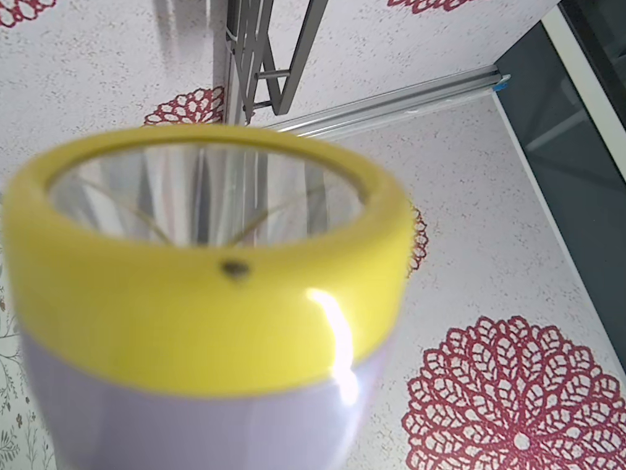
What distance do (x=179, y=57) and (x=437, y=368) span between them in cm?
62.0

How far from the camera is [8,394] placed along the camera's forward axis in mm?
437

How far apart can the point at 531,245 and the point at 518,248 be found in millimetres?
23

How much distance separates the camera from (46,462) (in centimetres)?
49.9

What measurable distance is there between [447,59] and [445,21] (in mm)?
117

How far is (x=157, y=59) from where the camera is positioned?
1.567 feet

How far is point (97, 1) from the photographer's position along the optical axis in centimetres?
37.0

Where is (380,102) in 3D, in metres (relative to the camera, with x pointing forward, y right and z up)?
(0.810, 0.109, 0.223)

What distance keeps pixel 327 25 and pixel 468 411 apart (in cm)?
60.8

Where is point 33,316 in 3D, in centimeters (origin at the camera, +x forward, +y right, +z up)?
(5.1, -3.9, -1.1)

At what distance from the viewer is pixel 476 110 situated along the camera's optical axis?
901 mm

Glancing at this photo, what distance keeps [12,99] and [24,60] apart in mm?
67

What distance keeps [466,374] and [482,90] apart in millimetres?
481

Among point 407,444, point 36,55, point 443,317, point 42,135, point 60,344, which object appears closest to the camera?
point 60,344

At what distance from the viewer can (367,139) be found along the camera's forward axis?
32.71 inches

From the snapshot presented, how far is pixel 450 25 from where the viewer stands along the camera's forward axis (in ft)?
2.217

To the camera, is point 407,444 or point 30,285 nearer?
point 30,285

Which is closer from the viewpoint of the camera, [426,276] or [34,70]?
[34,70]

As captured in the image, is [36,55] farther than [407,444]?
No

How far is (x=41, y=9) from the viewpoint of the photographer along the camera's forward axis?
34.8cm

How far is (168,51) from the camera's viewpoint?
0.472 meters

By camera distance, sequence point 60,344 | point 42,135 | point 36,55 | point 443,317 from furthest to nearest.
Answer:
point 443,317 → point 42,135 → point 36,55 → point 60,344

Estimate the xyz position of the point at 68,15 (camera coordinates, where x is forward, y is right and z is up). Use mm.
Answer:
(369, -242, 207)
